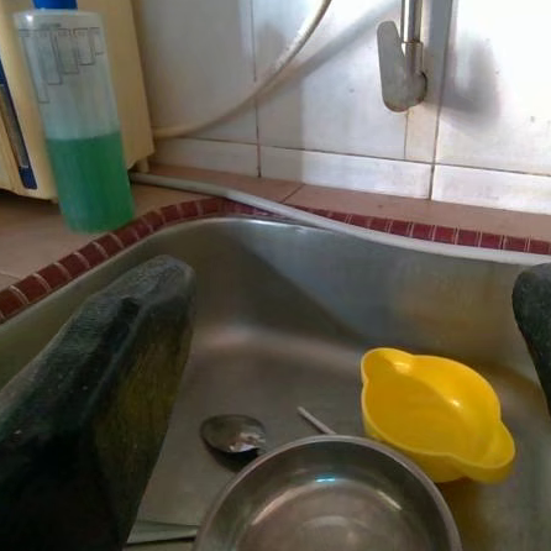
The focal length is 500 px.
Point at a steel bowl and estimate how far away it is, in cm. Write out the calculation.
Location: (329, 496)
Edge pixels: (220, 491), (439, 491)
Size in pixels = 439 - 220 = 219 px
True size ≈ 14.3 cm
Distance = focal length × true size / size in pixels = 500 × 14.3 / 219 = 32.6 cm
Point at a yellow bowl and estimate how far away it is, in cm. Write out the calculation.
Location: (431, 429)
Edge pixels: (362, 415), (502, 415)
Size in pixels = 502 - 362 = 140 px
True size ≈ 10.3 cm
Distance = focal length × true size / size in pixels = 500 × 10.3 / 140 = 36.8 cm
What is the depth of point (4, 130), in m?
0.412
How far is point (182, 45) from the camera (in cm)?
51.6
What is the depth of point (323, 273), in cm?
45.7
